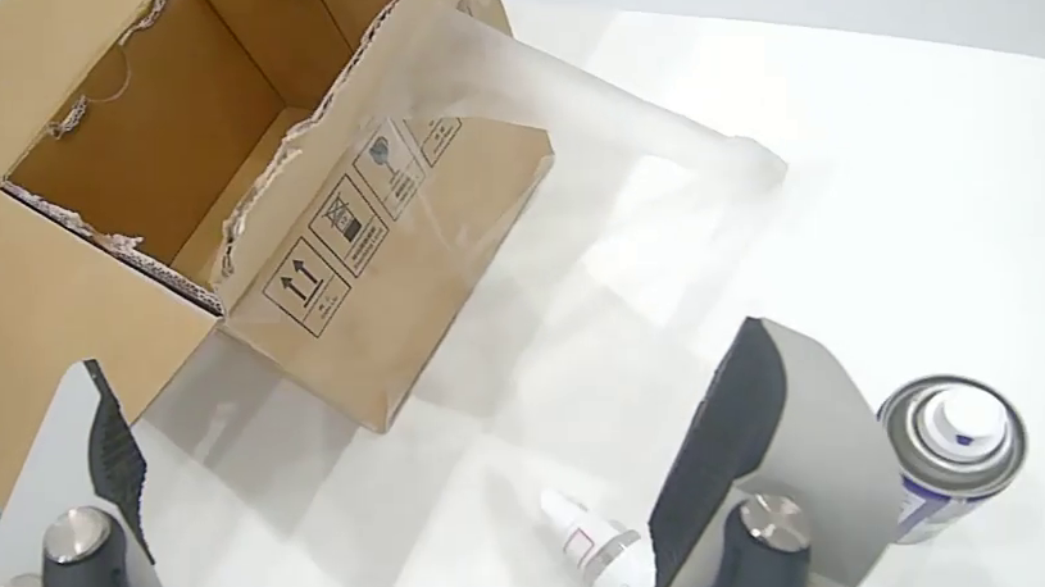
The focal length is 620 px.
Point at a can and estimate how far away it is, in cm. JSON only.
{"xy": [954, 432], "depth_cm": 18.3}
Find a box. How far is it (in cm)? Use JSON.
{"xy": [185, 141], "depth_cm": 53.6}
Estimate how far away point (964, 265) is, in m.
0.302
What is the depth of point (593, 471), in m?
0.335
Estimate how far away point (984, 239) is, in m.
0.304
